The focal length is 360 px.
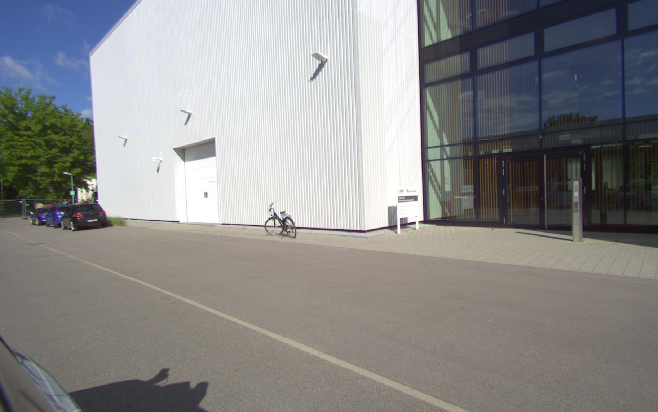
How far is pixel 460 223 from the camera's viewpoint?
1344 centimetres

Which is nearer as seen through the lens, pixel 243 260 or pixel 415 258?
pixel 415 258

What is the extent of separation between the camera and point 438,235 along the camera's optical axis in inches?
426

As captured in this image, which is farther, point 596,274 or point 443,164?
point 443,164

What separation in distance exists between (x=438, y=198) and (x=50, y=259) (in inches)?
546

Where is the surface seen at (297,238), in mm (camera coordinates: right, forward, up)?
(-1040, 12018, -1035)

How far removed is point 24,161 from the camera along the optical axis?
41.0 meters

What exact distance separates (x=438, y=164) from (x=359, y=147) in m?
3.99

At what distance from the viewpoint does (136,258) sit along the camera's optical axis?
9909 mm

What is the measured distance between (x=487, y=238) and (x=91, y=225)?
820 inches

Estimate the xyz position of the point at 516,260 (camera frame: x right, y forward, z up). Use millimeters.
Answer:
(3620, 6941, -1015)

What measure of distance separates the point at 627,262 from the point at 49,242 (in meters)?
20.1

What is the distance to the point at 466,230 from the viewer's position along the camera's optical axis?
39.1 ft

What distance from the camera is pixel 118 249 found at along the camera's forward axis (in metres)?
12.2

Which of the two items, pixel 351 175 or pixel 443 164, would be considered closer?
pixel 351 175

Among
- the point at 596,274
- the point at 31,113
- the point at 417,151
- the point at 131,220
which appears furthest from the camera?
the point at 31,113

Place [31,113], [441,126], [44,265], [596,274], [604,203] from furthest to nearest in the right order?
1. [31,113]
2. [441,126]
3. [604,203]
4. [44,265]
5. [596,274]

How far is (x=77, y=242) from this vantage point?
50.8 feet

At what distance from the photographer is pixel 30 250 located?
532 inches

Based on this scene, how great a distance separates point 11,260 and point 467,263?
41.2 feet

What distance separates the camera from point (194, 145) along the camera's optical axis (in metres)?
20.6

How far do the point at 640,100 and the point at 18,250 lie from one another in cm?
2075

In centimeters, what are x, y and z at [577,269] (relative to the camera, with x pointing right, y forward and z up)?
(412, 597, -103)
